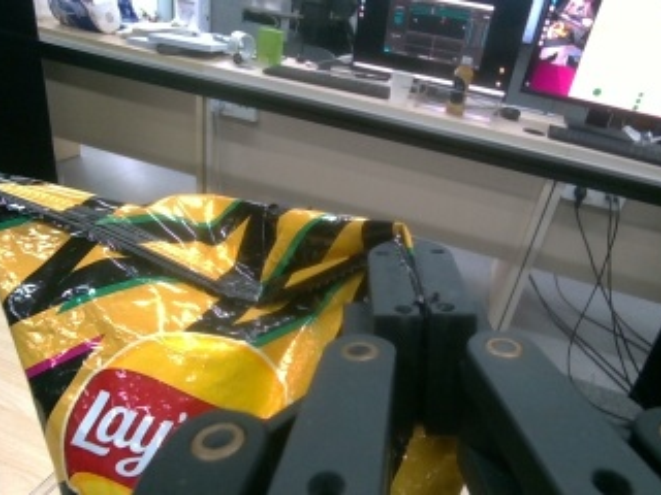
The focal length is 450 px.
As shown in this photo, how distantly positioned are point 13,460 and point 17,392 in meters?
0.077

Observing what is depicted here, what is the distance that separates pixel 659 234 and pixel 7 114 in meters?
1.808

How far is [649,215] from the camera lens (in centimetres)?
122.1

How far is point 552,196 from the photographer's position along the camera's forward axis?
131.2 centimetres

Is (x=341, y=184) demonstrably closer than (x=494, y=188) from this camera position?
No

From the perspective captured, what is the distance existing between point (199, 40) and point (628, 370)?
1.916 metres

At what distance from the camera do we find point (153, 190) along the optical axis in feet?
7.410

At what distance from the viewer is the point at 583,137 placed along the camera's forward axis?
1313 mm

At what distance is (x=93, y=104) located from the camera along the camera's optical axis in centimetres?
170.2

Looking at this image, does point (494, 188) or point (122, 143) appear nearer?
point (494, 188)

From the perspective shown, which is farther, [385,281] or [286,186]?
[286,186]

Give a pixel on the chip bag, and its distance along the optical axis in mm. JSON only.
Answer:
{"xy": [176, 310], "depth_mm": 151}

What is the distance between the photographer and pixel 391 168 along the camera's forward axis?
145.7 centimetres

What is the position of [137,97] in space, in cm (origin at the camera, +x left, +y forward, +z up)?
(67.3, 162.5, 52.5)

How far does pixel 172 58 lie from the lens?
1485mm

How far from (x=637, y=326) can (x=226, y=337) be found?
1956mm

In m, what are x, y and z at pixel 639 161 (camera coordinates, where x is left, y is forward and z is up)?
(-0.858, 1.181, 0.239)

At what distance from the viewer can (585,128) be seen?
4.743ft
